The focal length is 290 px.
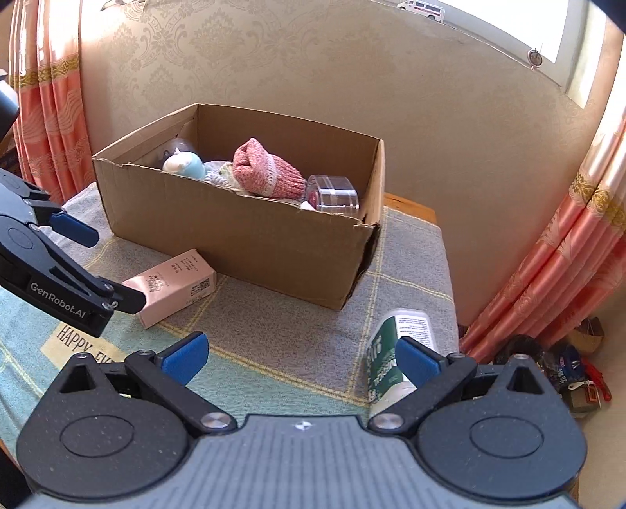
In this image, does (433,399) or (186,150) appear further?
(186,150)

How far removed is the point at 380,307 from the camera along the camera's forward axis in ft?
0.949

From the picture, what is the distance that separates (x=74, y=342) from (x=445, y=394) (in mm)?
282

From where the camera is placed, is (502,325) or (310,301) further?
(502,325)

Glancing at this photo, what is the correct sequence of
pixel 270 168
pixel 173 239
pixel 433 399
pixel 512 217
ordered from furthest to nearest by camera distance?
pixel 512 217, pixel 270 168, pixel 173 239, pixel 433 399

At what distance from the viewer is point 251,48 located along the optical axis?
532 mm

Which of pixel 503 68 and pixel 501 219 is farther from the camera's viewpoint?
pixel 501 219

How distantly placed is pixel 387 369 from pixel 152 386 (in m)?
0.159

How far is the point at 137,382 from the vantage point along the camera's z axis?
0.237 ft

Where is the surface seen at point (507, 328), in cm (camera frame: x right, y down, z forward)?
(57.5, 16.8, 65.9)

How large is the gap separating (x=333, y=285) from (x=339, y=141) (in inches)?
8.78

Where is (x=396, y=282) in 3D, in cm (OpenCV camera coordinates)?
(10.8, 1.5, 32.1)

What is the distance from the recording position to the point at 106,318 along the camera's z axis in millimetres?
134

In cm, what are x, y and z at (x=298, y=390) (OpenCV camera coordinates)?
(-0.3, 9.5, 21.5)

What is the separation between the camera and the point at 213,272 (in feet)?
0.835

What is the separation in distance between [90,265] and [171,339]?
146 millimetres

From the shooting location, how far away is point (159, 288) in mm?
226

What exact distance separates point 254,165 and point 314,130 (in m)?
0.139

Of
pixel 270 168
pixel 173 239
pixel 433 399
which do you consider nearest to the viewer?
pixel 433 399

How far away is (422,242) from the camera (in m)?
0.390

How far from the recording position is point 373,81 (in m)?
0.527

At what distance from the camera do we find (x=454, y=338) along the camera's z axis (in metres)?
0.273

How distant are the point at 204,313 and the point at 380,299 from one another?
0.583 ft
